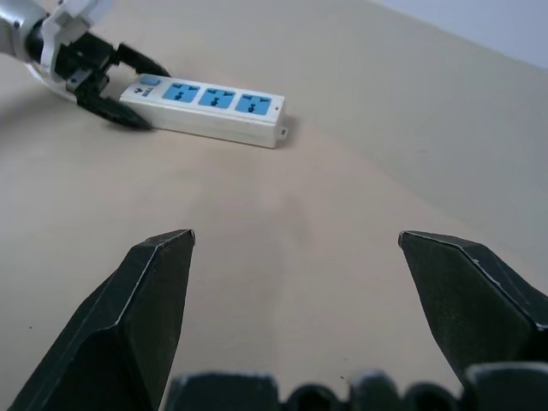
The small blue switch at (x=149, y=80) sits 0.39 m from the camera.
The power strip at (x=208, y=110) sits 0.36 m from the camera.
